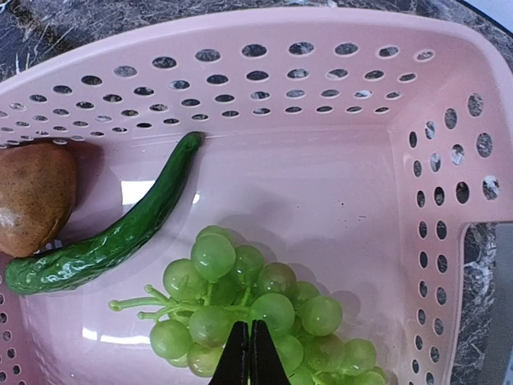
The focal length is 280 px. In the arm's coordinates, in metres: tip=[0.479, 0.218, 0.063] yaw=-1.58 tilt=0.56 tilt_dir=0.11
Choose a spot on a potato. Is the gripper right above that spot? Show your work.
Potato: at (38, 172)
Where the gripper would land: (254, 314)
Offset right in the picture ≈ -0.107 m
Offset up in the picture ≈ 0.065 m
Picture right, in the arm's axes = (cos(yaw), sin(yaw)) = (cos(-1.58), sin(-1.58)) = (-0.009, -1.000)
Picture up, in the arm's axes = (-sin(yaw), cos(yaw)) = (1.000, -0.009)
Move = offset right · picture right + offset up · picture up = -0.107 · (-0.009, -1.000) + 0.065 · (1.000, -0.009) = (0.066, 0.106) m
New position = tip + move = (0.479, 0.218) + (0.066, 0.106) = (0.545, 0.324) m
Length of the move = √(0.066² + 0.106²) = 0.125 m
Lined up (within 0.02 m)? 0.125 ≥ 0.02, so no
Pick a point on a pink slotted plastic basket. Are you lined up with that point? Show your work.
Pink slotted plastic basket: at (358, 126)
Where the gripper would land: (254, 314)
Offset right in the picture ≈ 0.057 m
Offset up in the picture ≈ 0.093 m
Picture right, in the arm's axes = (cos(yaw), sin(yaw)) = (cos(-1.58), sin(-1.58)) = (-0.009, -1.000)
Picture up, in the arm's axes = (-sin(yaw), cos(yaw)) = (1.000, -0.009)
Move = offset right · picture right + offset up · picture up = 0.057 · (-0.009, -1.000) + 0.093 · (1.000, -0.009) = (0.092, -0.058) m
New position = tip + move = (0.479, 0.218) + (0.092, -0.058) = (0.571, 0.160) m
Length of the move = √(0.092² + (-0.058)²) = 0.109 m
Lined up (within 0.02 m)? 0.109 ≥ 0.02, so no
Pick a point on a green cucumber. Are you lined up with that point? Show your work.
Green cucumber: at (66, 268)
Where the gripper would land: (254, 314)
Offset right in the picture ≈ -0.099 m
Offset up in the picture ≈ 0.016 m
Picture right, in the arm's axes = (cos(yaw), sin(yaw)) = (cos(-1.58), sin(-1.58)) = (-0.009, -1.000)
Picture up, in the arm's axes = (-sin(yaw), cos(yaw)) = (1.000, -0.009)
Move = offset right · picture right + offset up · picture up = -0.099 · (-0.009, -1.000) + 0.016 · (1.000, -0.009) = (0.017, 0.099) m
New position = tip + move = (0.479, 0.218) + (0.017, 0.099) = (0.496, 0.317) m
Length of the move = √(0.017² + 0.099²) = 0.100 m
Lined up (within 0.02 m)? 0.100 ≥ 0.02, so no
